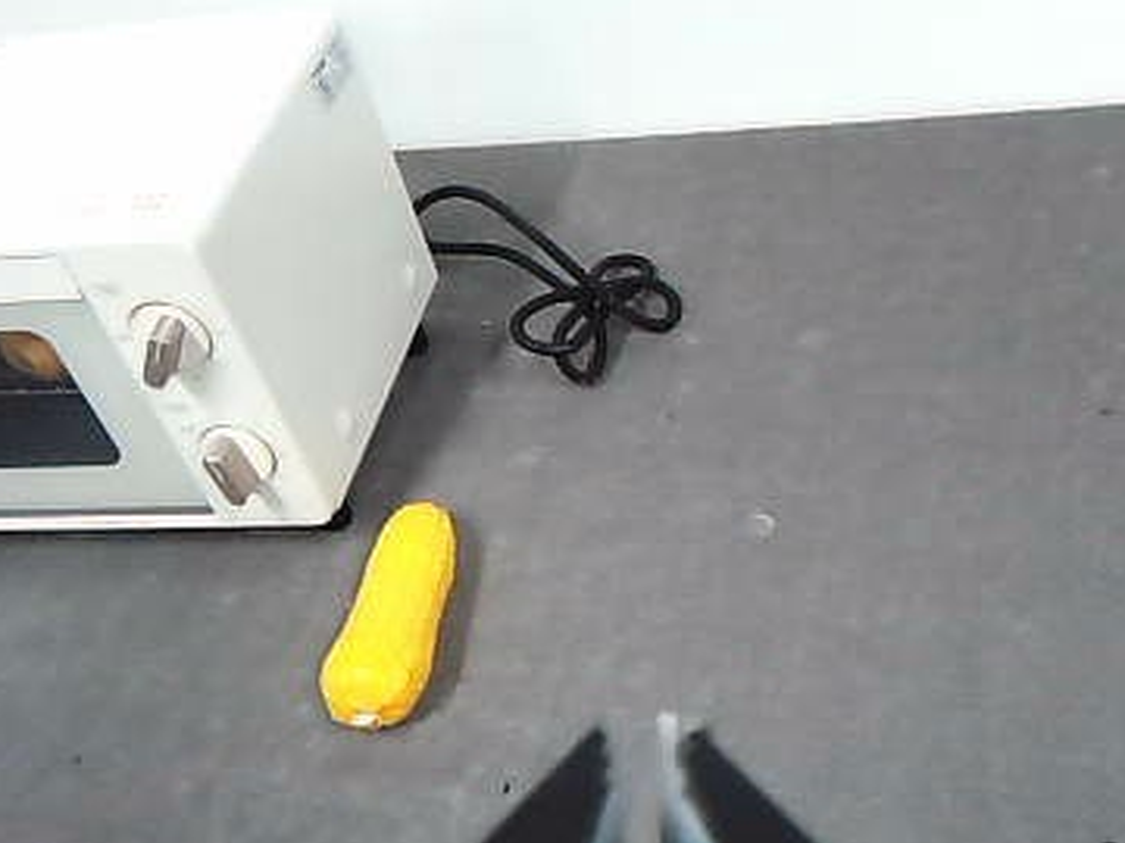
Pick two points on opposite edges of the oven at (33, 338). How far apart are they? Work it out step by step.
Actual size ~ 25.5 cm
Opposite edges: (32, 40), (35, 527)
Apparent size = sqrt((35 - 32)**2 + (527 - 40)**2) = 487 px
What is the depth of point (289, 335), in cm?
66.5
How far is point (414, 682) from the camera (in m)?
0.631
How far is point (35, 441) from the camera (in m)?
0.696
